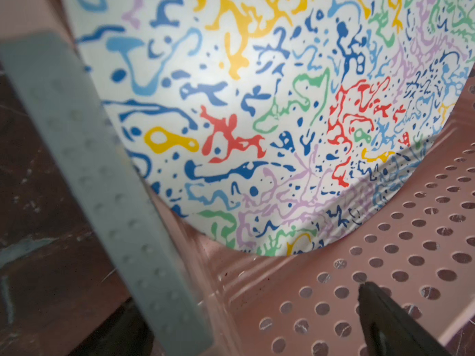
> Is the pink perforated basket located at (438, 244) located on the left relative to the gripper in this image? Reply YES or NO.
NO.
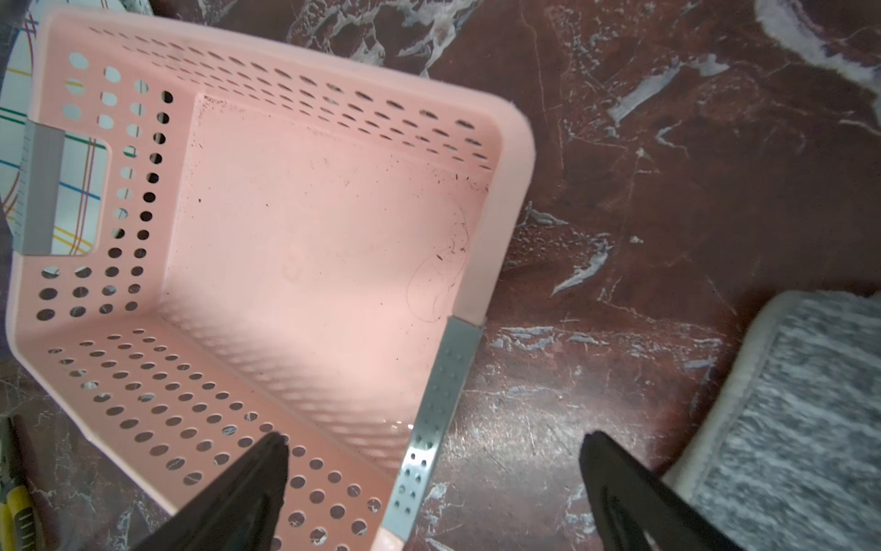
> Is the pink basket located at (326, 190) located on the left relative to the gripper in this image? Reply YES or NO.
YES.
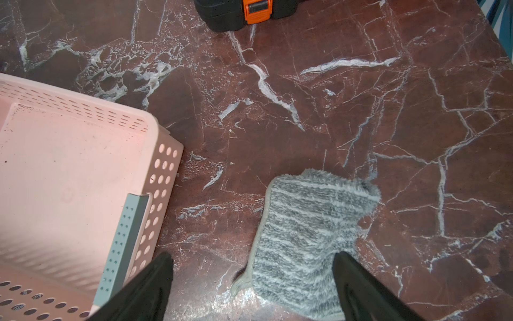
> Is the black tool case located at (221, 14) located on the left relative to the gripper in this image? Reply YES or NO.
YES.
